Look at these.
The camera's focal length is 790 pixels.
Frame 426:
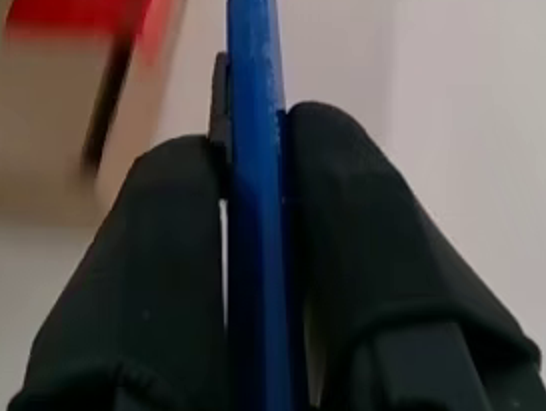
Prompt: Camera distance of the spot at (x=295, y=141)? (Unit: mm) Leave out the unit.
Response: 87

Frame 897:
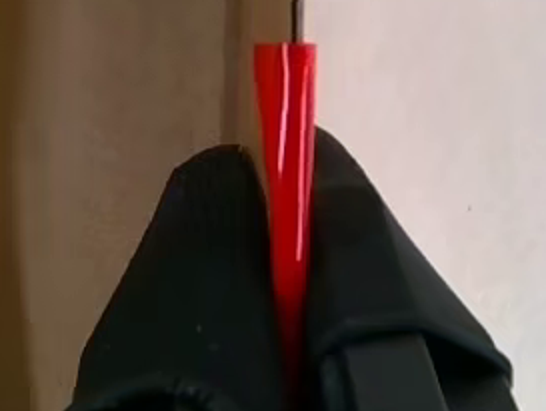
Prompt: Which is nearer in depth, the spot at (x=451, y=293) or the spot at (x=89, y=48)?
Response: spot at (x=451, y=293)

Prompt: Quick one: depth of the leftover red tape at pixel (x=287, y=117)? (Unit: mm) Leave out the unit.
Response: 65

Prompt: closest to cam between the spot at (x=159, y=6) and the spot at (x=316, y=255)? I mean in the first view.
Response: spot at (x=316, y=255)

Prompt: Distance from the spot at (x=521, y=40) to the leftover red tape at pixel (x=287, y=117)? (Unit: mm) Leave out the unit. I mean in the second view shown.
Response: 143

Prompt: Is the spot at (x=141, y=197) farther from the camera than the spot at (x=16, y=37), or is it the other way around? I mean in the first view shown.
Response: spot at (x=16, y=37)

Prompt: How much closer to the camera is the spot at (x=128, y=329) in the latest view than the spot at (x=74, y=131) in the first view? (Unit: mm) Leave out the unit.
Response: 183

